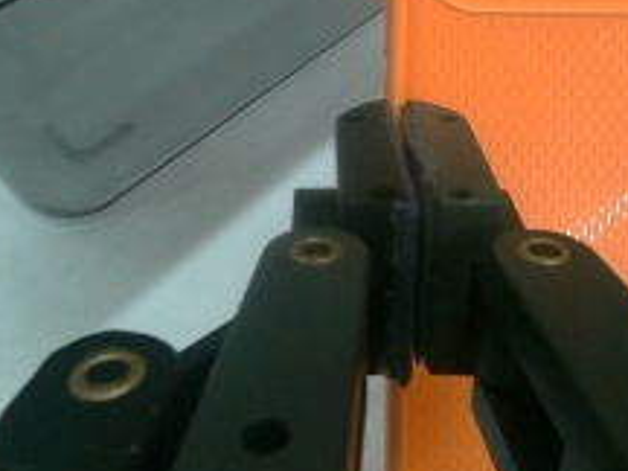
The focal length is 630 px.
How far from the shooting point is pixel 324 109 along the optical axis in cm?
22.3

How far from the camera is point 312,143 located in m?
0.218

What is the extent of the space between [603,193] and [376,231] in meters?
0.065

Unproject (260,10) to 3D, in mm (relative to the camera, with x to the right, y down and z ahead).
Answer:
(-15, -63, 175)

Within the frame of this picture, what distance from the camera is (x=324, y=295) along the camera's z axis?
6.7 centimetres

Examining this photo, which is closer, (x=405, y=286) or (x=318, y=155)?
(x=405, y=286)

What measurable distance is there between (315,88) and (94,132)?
87 mm

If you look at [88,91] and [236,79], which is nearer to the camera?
[88,91]

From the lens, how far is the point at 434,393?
0.127 meters

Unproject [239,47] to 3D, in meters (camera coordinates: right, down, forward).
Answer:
(-0.021, -0.055, 0.185)

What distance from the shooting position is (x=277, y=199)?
0.211 meters

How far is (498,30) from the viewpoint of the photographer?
0.114 metres

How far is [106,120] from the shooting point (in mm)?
164

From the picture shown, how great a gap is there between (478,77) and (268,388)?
0.083 meters

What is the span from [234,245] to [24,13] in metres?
0.103

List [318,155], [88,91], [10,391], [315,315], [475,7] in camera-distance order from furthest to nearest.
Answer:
1. [318,155]
2. [10,391]
3. [88,91]
4. [475,7]
5. [315,315]

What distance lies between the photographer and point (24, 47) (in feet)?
0.398

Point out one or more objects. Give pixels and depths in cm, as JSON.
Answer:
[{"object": "orange phone case", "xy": [620, 155], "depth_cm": 11.8}]
